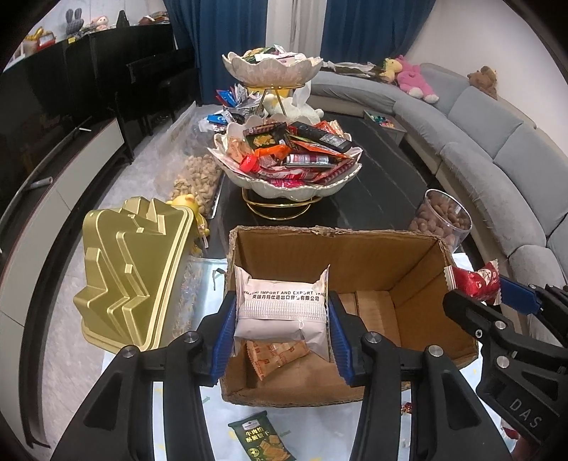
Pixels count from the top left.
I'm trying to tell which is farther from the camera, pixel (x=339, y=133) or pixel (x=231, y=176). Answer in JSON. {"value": "pixel (x=339, y=133)"}
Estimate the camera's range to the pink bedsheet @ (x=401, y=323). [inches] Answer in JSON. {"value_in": null}
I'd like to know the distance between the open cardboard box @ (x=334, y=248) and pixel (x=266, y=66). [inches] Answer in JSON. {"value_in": 12.0}
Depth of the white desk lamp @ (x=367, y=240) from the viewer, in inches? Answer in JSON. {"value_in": null}
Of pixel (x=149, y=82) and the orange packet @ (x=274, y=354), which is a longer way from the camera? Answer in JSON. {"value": "pixel (x=149, y=82)"}
